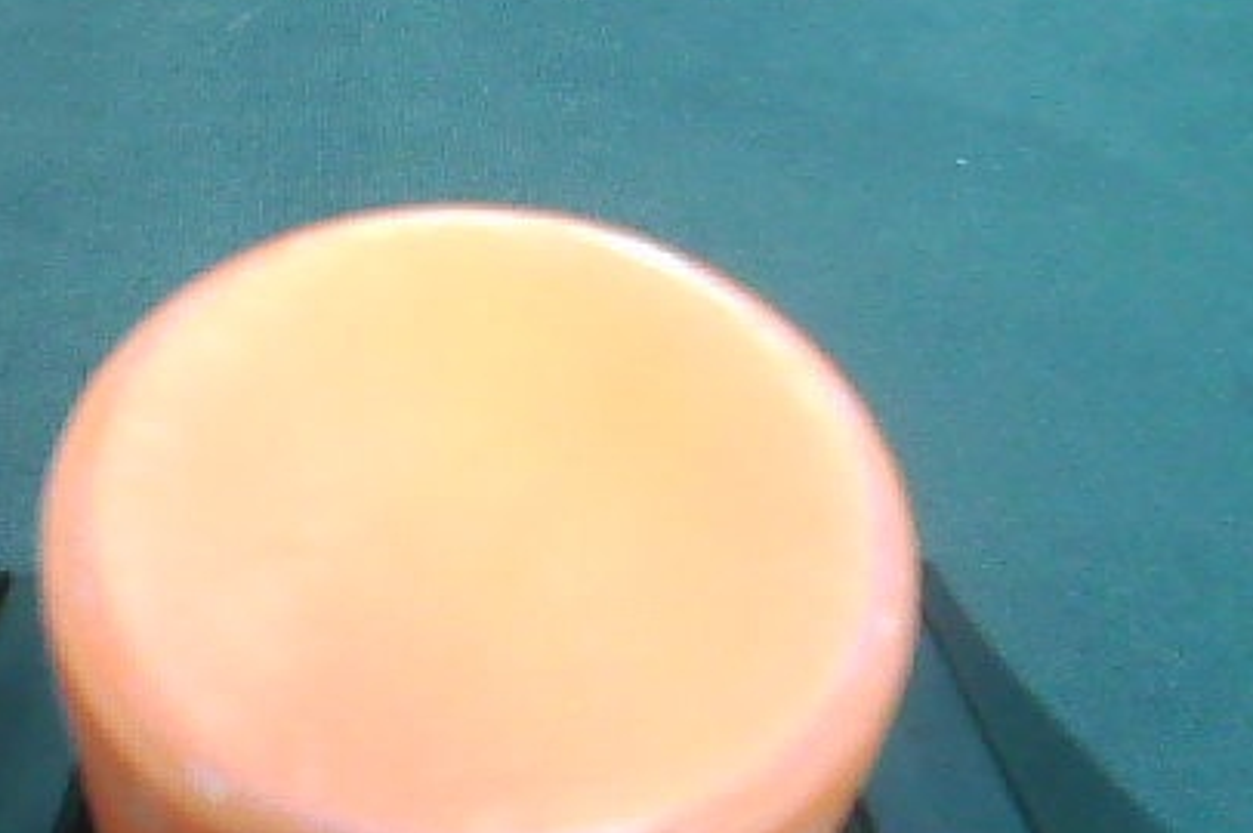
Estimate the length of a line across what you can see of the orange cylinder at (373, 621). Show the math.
True size ≈ 4.5 cm
Edge pixels: (47, 621), (918, 621)
Size in pixels = 918 - 47 = 871 px
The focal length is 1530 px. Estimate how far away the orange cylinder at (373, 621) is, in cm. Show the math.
Distance = focal length * true size / size in pixels = 1530 * 4.5 / 871 = 7.9 cm
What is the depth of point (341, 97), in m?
0.608
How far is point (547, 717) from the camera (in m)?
0.074
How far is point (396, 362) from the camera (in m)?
0.091
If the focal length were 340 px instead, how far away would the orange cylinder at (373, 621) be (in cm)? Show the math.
Distance = focal length * true size / size in pixels = 340 * 4.5 / 871 = 1.8 cm
